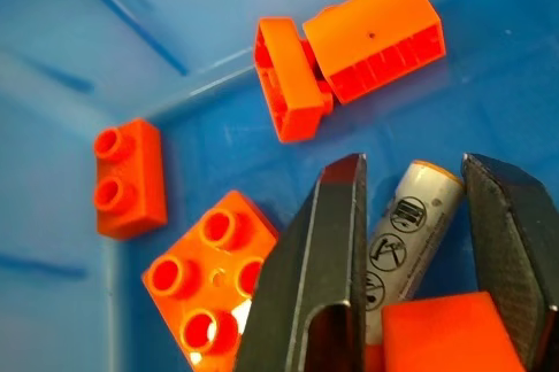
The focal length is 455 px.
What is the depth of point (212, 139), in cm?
13.4
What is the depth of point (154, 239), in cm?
12.6
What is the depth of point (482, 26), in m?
0.126
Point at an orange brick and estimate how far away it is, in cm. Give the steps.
Position in the image: (456, 353)
Edges: (384, 353), (516, 353)
Size in pixels = 516 - 384 = 132 px
Actual size ≈ 1.8 cm
Depth = focal length · actual size / size in pixels = 455 · 1.8 / 132 = 6.2 cm
